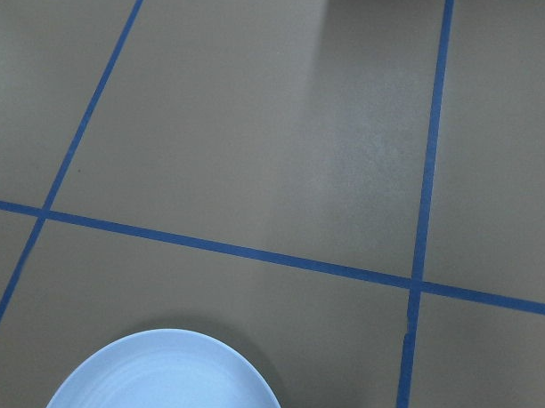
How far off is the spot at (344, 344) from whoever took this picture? It's roughly 37.3 cm from the lens.
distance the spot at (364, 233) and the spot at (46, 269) 33.4 cm
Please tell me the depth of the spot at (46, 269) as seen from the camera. Somewhere near 43.7 cm.
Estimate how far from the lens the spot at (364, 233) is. I'd say 40.4 cm.
